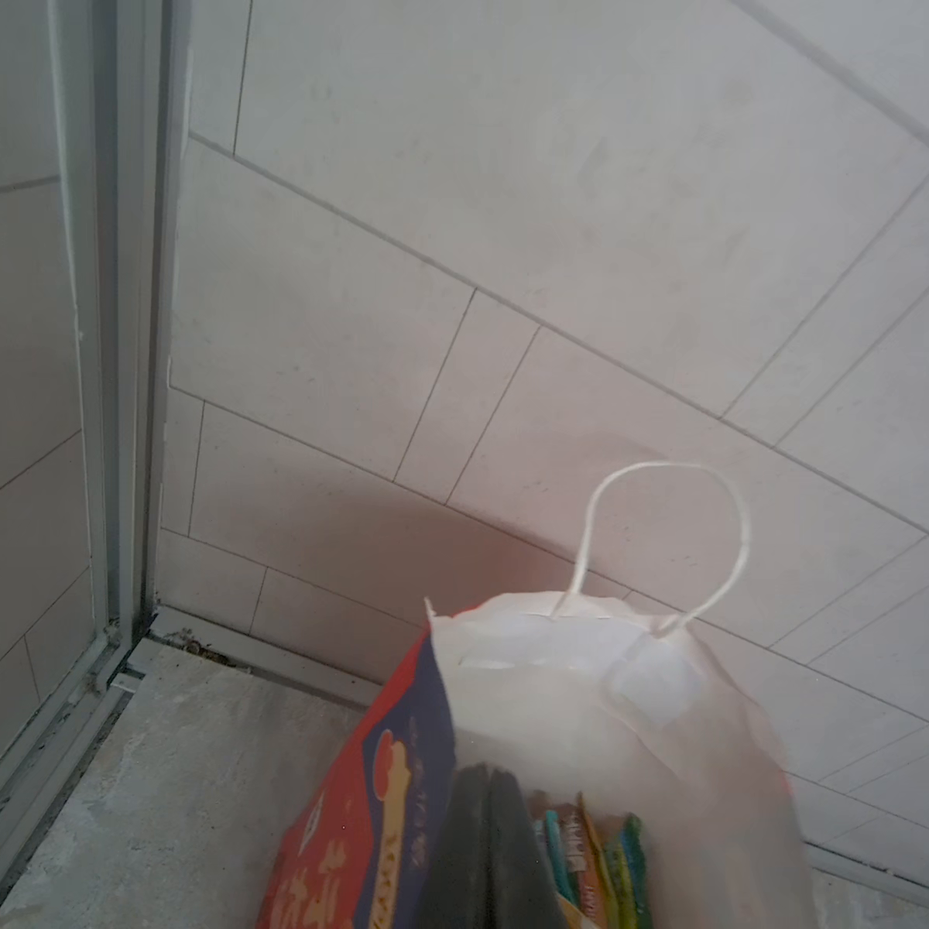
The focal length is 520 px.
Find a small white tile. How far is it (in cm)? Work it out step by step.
Position in the image: (313, 320)
Edge pixels: (246, 415), (333, 214)
Span in pixels = √((333 − 246)² + (415 − 214)²) = 219 px
Actual span ≈ 13.2 cm
Distance from the camera = focal length × actual span ÷ span in pixels = 520 × 13.2 ÷ 219 = 31.3 cm
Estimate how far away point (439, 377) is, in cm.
31.0
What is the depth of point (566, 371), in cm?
30.0
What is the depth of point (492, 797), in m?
0.082
